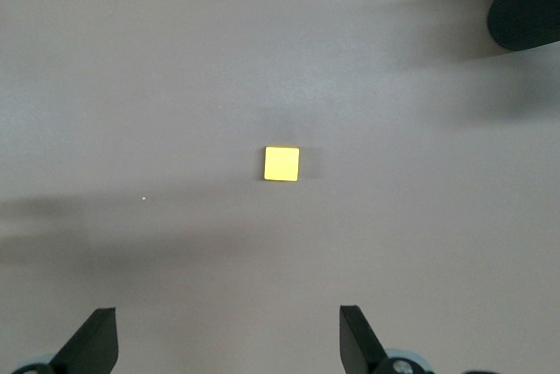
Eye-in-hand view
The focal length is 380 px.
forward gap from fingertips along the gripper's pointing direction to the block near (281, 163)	40.7cm
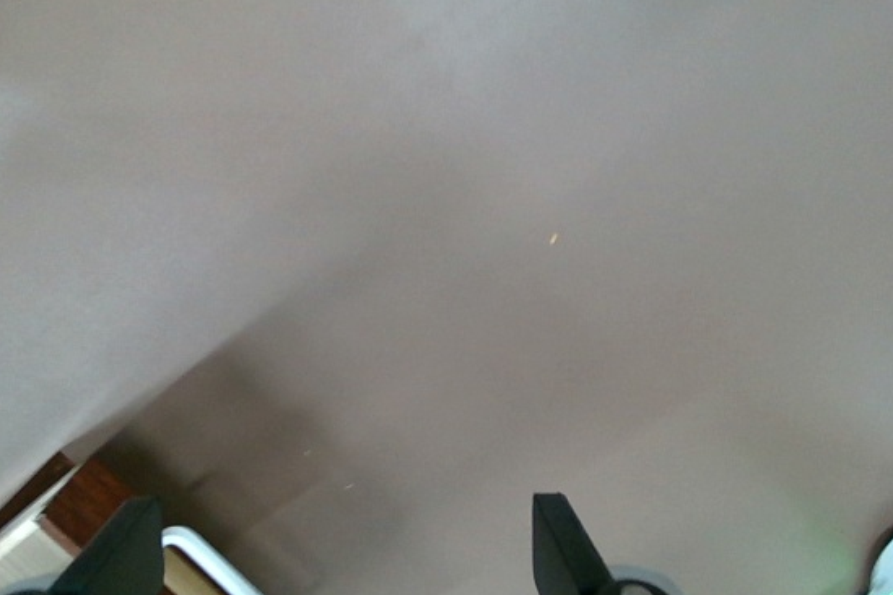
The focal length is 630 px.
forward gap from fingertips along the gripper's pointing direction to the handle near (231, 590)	30.7cm
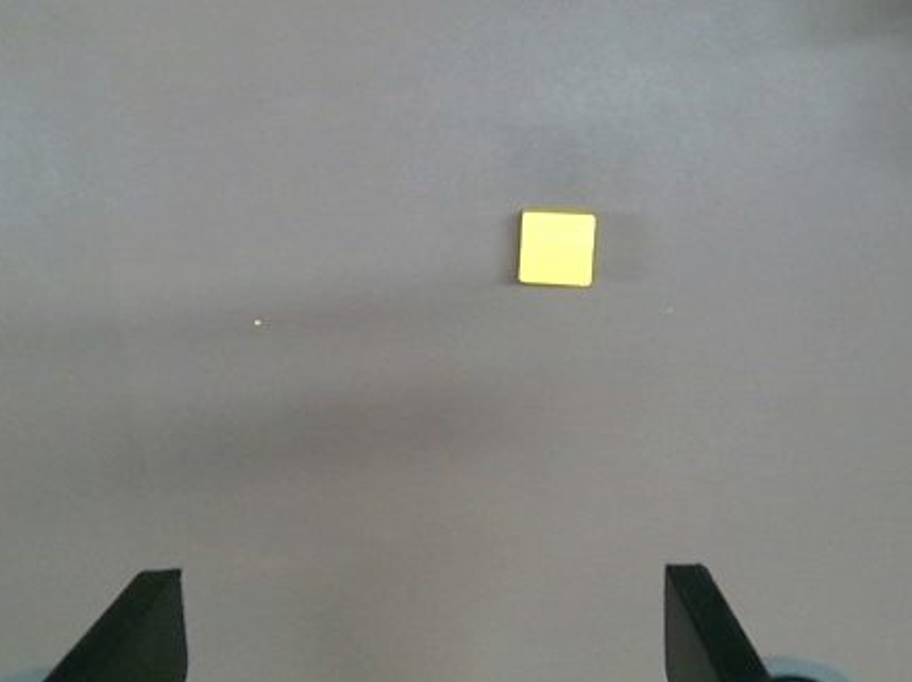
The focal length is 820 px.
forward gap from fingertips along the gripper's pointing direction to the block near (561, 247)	40.2cm
